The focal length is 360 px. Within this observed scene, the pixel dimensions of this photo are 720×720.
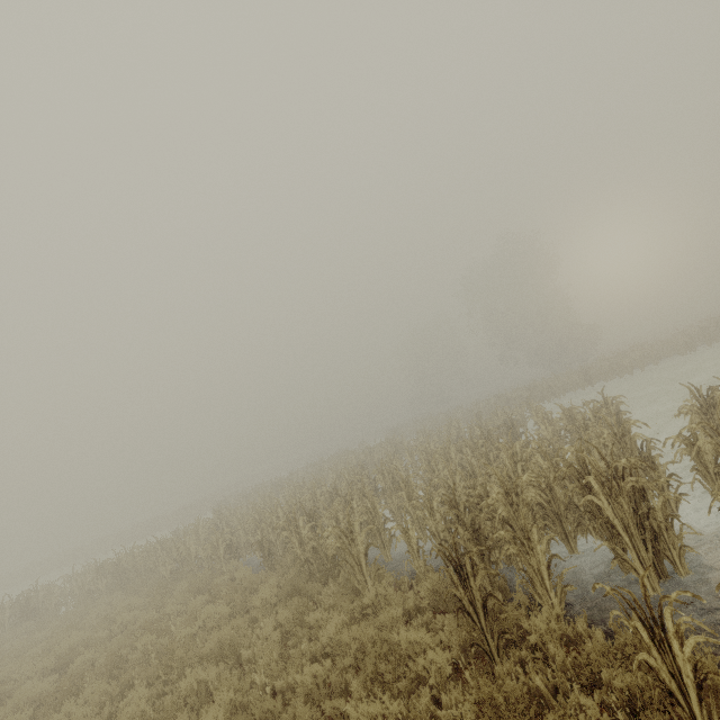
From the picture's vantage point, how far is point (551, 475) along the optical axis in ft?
23.5

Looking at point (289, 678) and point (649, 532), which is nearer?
point (649, 532)

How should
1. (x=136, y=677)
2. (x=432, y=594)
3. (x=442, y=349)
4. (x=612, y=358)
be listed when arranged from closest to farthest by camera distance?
1. (x=432, y=594)
2. (x=136, y=677)
3. (x=612, y=358)
4. (x=442, y=349)

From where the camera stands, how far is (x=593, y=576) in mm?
5875

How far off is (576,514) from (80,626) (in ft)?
54.9

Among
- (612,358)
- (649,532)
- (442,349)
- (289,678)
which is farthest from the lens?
(442,349)

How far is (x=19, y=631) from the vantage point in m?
14.9

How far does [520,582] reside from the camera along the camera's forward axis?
5637mm

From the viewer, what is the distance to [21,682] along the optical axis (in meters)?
9.25

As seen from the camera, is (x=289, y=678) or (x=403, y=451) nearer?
(x=289, y=678)

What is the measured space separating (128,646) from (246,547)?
5938 mm

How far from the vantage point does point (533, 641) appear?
4.27 meters

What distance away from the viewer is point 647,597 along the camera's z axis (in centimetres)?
293

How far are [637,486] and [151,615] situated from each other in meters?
12.9

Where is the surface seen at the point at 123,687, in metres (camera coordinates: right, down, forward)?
(-4.82, 6.67, 7.32)

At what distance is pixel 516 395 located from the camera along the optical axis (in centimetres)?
3012

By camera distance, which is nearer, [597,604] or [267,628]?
[597,604]

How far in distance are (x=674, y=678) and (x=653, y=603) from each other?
8.33ft
